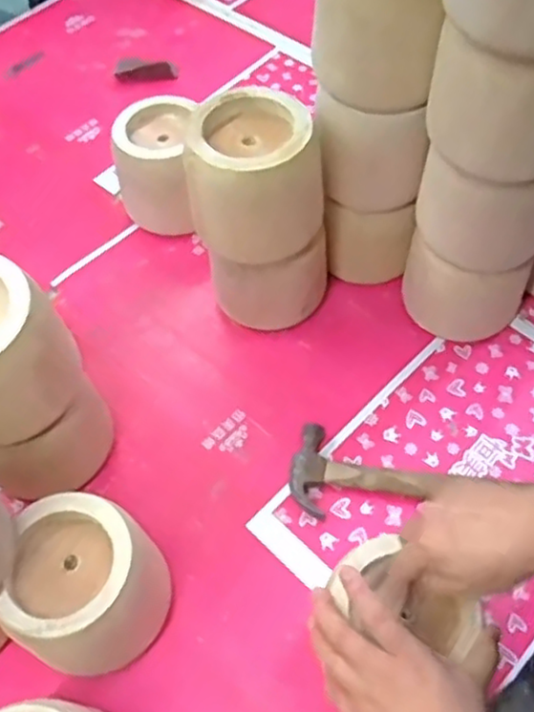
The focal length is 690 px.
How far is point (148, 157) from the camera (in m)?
0.842
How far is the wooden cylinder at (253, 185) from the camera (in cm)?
70.8
